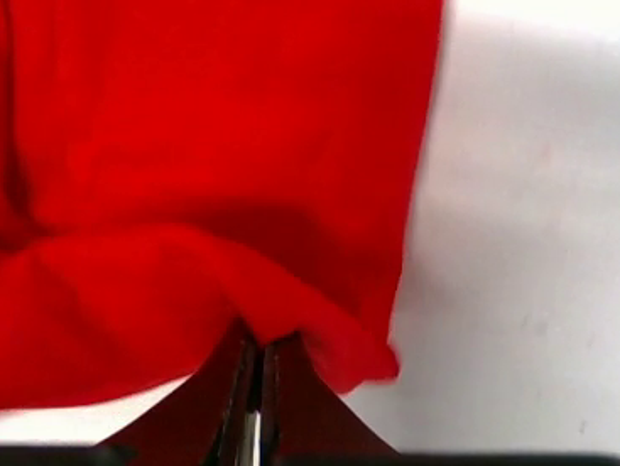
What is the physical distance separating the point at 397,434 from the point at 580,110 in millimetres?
118

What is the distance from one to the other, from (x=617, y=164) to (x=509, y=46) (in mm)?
42

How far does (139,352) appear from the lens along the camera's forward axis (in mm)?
201

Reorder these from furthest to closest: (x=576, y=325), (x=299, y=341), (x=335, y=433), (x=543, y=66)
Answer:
(x=576, y=325) > (x=543, y=66) > (x=299, y=341) > (x=335, y=433)

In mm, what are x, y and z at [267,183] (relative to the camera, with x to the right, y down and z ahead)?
(-13, -15, 196)

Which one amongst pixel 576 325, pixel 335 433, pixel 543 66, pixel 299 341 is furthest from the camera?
pixel 576 325

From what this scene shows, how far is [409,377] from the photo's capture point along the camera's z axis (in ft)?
0.696

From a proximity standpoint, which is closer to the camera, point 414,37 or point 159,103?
point 414,37

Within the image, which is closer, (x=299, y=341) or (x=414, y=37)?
(x=299, y=341)

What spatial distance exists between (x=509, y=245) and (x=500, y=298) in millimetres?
17

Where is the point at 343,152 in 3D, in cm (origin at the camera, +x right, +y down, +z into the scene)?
(0.9, -2.2, 18.8)

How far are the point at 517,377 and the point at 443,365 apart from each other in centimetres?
2.3

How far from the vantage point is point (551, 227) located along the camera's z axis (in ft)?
0.604

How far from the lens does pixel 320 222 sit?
19.6cm

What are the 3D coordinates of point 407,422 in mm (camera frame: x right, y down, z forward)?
(32, 63, 218)

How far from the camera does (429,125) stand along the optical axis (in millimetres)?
184

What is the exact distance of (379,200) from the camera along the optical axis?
19.0 cm

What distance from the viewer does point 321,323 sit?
15.0cm

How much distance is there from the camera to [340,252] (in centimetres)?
19.8

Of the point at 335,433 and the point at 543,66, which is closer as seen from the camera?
the point at 335,433

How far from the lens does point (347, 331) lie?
0.530 feet

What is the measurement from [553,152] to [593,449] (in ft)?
0.312
